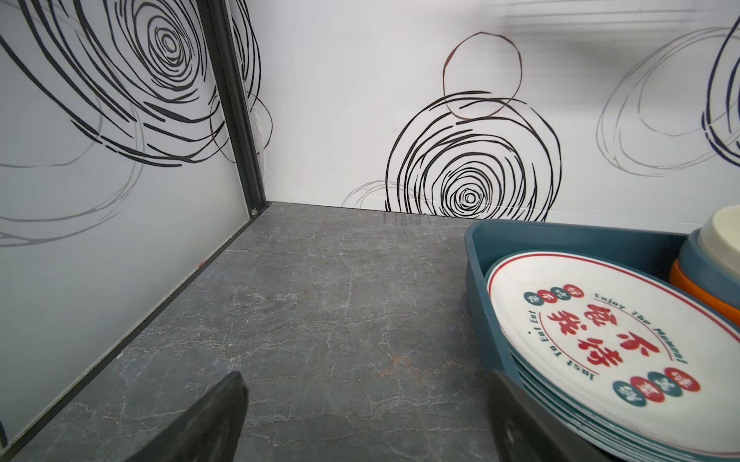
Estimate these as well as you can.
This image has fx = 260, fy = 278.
Q1. How far do the arm's fingertips sit from the dark teal plastic bin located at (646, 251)?
A: 38.4 cm
B: 76.5 cm
C: 107.9 cm
D: 54.2 cm
A1. A: 38.4 cm

